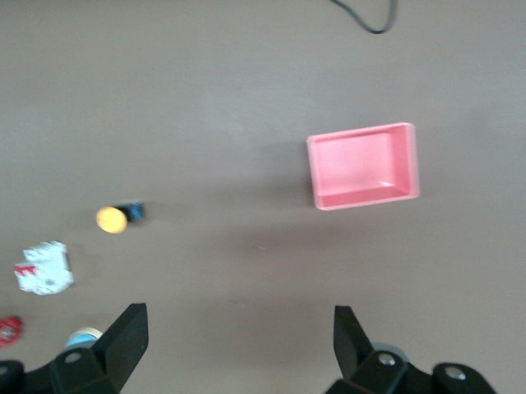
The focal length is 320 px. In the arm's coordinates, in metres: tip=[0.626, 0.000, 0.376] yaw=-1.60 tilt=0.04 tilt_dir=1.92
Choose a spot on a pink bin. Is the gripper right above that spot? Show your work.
Pink bin: at (360, 166)
Spot straight below the gripper: (265, 204)
Error right in the image ≈ 0.157 m
Error up in the image ≈ 0.064 m
Image right, in the arm's axes = (cos(yaw), sin(yaw)) = (cos(-1.60), sin(-1.60)) = (-0.029, -1.000)
Image up, in the arm's axes = (-sin(yaw), cos(yaw)) = (1.000, -0.029)
Move = error right · image right + error up · image up = 0.157 · (-0.029, -1.000) + 0.064 · (1.000, -0.029) = (0.059, -0.159) m
Target = tip + move = (0.626, 0.000) + (0.059, -0.159) = (0.685, -0.159) m
Distance to move = √(0.059² + (-0.159)²) = 0.170 m
Lined up (within 0.02 m)? 0.170 ≥ 0.02, so no
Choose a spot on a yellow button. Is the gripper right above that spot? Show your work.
Yellow button: at (112, 221)
Spot straight below the gripper: (265, 204)
Error right in the image ≈ -0.226 m
Error up in the image ≈ -0.014 m
Image right, in the arm's axes = (cos(yaw), sin(yaw)) = (cos(-1.60), sin(-1.60)) = (-0.029, -1.000)
Image up, in the arm's axes = (-sin(yaw), cos(yaw)) = (1.000, -0.029)
Move = error right · image right + error up · image up = -0.226 · (-0.029, -1.000) + (-0.014) · (1.000, -0.029) = (-0.007, 0.226) m
Target = tip + move = (0.626, 0.000) + (-0.007, 0.226) = (0.619, 0.226) m
Distance to move = √((-0.007)² + 0.226²) = 0.226 m
Lined up (within 0.02 m)? 0.226 ≥ 0.02, so no
